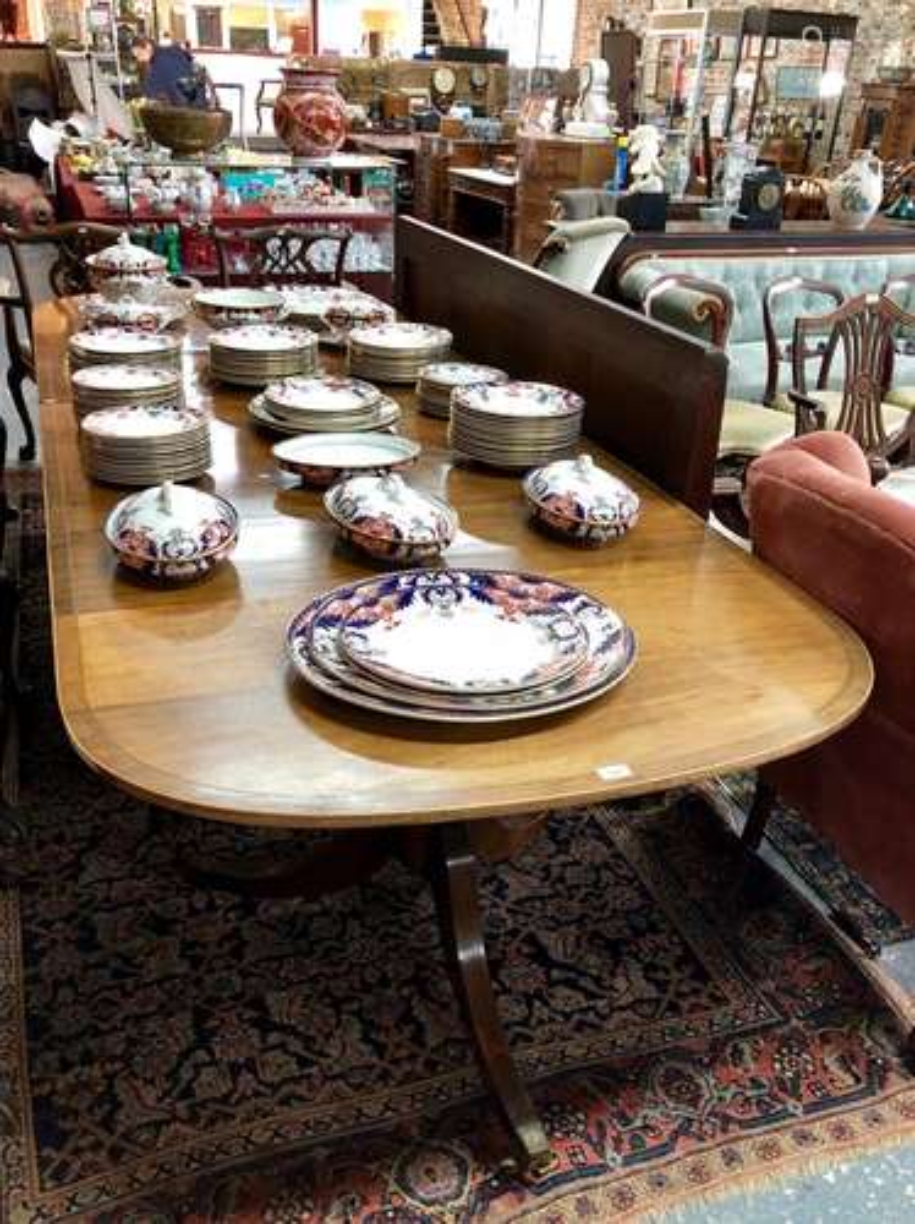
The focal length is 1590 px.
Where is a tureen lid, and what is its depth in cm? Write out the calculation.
Pixel: (172, 522)
Edge pixels: (106, 527), (236, 520)
Size in the image = √((236 − 106)² + (527 − 520)²) = 130 px
Actual size ≈ 22.0 cm
Depth = focal length × actual size ÷ size in the image = 1590 × 22.0 ÷ 130 = 269.1 cm
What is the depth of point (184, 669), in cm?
245.0
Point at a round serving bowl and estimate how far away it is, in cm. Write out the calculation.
Pixel: (343, 456)
Edge pixels: (275, 461), (419, 449)
Size in the image = √((419 − 275)² + (461 − 449)²) = 144 px
Actual size ≈ 28.4 cm
Depth = focal length × actual size ÷ size in the image = 1590 × 28.4 ÷ 144 = 313.6 cm
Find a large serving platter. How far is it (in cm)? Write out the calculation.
Pixel: (451, 706)
Edge pixels: (287, 647), (632, 662)
Size in the image = √((632 − 287)² + (662 − 647)²) = 345 px
Actual size ≈ 53.0 cm
Depth = focal length × actual size ÷ size in the image = 1590 × 53.0 ÷ 345 = 244.3 cm
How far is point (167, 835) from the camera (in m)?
3.547
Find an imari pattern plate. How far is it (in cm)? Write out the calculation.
Pixel: (466, 635)
Edge pixels: (341, 635), (585, 637)
Size in the image = √((585 − 341)² + (637 − 635)²) = 244 px
Actual size ≈ 38.5 cm
Depth = focal length × actual size ÷ size in the image = 1590 × 38.5 ÷ 244 = 250.9 cm
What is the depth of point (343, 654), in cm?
243.1
